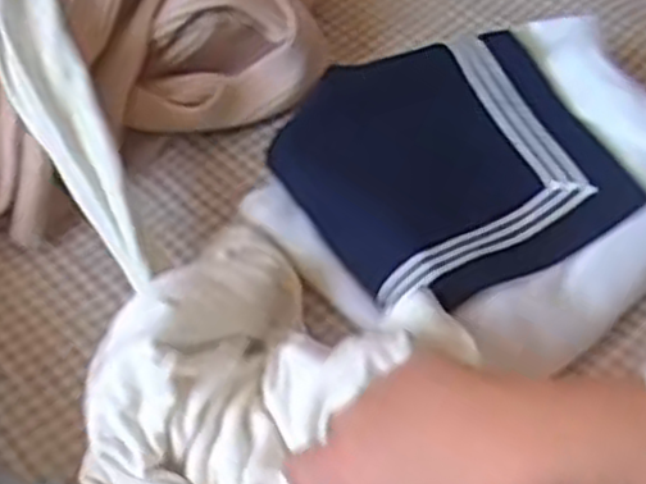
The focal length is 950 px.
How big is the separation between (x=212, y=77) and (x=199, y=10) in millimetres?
43

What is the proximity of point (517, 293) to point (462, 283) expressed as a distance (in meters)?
0.030

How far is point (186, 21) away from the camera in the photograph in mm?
628

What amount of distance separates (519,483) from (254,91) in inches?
14.66

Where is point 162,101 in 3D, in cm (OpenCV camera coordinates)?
(-9.7, -8.6, 62.1)

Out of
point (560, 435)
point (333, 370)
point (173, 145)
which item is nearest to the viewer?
point (560, 435)

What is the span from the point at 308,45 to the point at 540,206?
202mm

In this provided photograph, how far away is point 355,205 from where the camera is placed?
22.06 inches

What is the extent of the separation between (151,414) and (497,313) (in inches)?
6.89

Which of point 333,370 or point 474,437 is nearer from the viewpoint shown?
point 474,437

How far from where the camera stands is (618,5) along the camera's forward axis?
2.201 feet

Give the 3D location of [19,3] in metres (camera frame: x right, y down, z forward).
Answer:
(-0.171, -0.137, 0.593)

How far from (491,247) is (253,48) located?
0.242 metres

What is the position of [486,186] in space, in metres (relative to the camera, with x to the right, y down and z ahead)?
(0.096, -0.032, 0.550)

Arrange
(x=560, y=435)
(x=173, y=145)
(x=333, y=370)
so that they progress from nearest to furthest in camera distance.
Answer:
(x=560, y=435) < (x=333, y=370) < (x=173, y=145)

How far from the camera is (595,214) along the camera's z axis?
51.1 centimetres

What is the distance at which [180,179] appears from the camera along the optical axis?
2.085 ft

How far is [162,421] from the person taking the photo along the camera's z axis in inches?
17.83

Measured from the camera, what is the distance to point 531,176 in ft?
1.766

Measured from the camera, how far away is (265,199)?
59.8cm

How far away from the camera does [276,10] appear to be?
0.630 m

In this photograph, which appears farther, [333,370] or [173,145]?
[173,145]
